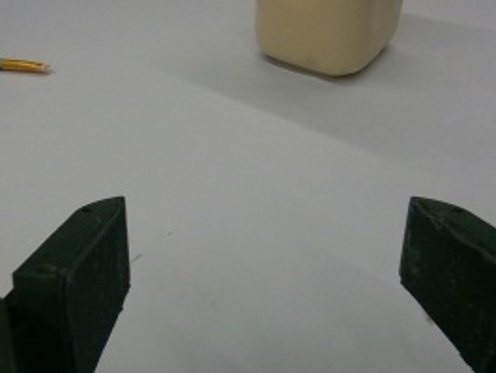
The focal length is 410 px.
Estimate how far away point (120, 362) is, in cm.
15.1
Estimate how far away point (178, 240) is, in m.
0.189
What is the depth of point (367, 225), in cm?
18.9
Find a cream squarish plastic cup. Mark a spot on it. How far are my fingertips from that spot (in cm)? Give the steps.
Where the fingertips would meet: pixel (261, 220), depth ≈ 11.2 cm
Cream squarish plastic cup: pixel (328, 14), depth ≈ 24.1 cm
Forward = object depth - fingertip depth = 24.1 - 11.2 = 12.9 cm
Right of the fingertips ≈ 5.0 cm
Down from the fingertips ≈ -11.5 cm
Distance = sqrt(forward^2 + right^2 + down^2) = sqrt(12.9^2 + 5.0^2 + (-11.5)^2) = 18.0 cm
